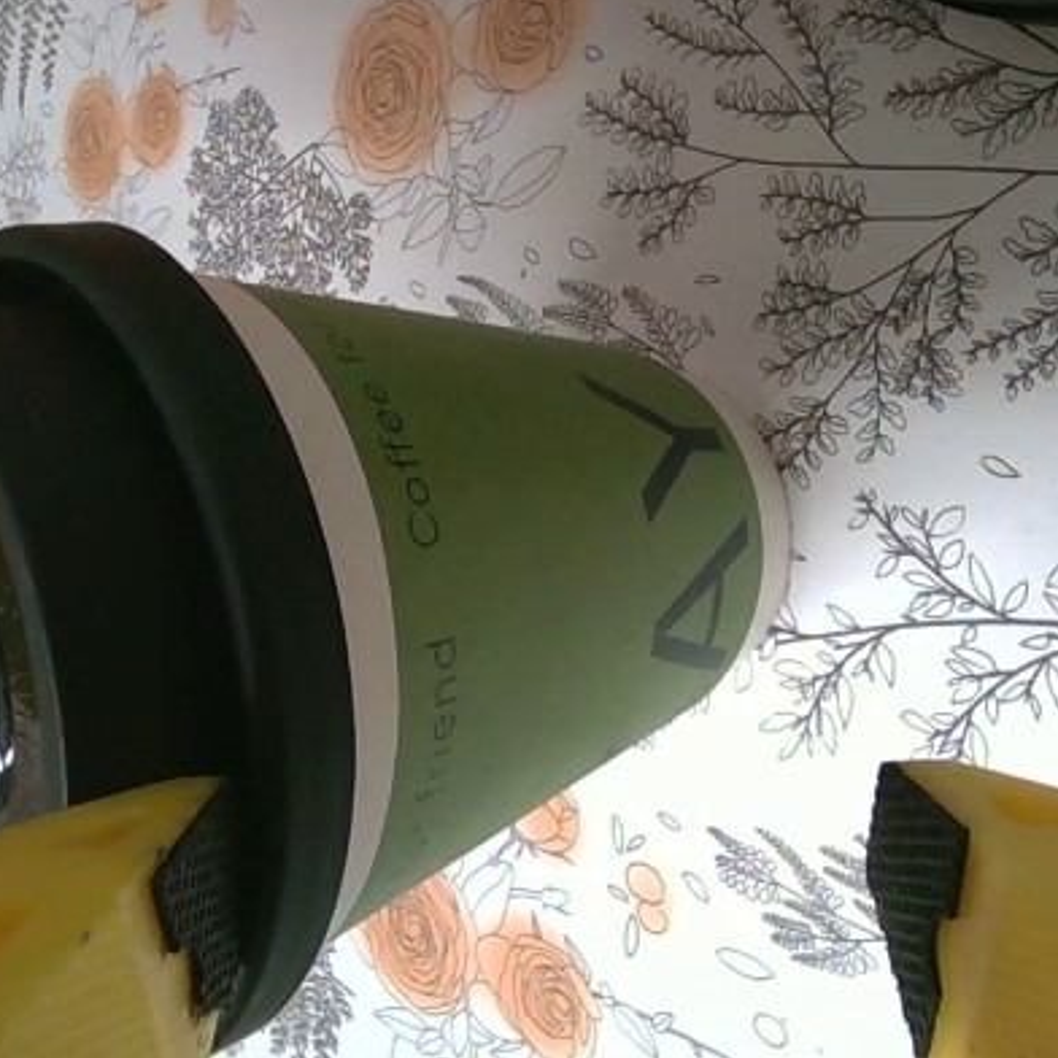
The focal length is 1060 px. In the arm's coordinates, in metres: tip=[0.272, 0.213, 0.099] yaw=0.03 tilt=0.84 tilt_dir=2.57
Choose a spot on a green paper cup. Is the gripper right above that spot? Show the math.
Green paper cup: pixel (462, 554)
Where the gripper would land: (955, 638)
Error right in the picture ≈ -0.017 m
Error up in the picture ≈ 0.021 m
Picture right, in the arm's axes = (cos(yaw), sin(yaw)) = (cos(0.03), sin(0.03)) = (1.000, 0.030)
Picture up, in the arm's axes = (-sin(yaw), cos(yaw)) = (-0.030, 1.000)
Move = error right × picture right + error up × picture up = -0.017 × (1.000, 0.030) + 0.021 × (-0.030, 1.000) = (-0.018, 0.020) m
Target = tip + move = (0.272, 0.213) + (-0.018, 0.020) = (0.254, 0.233) m
Length of the move = √((-0.018)² + 0.020²) = 0.027 m
Lined up (within 0.02 m)? 0.027 ≥ 0.02, so no
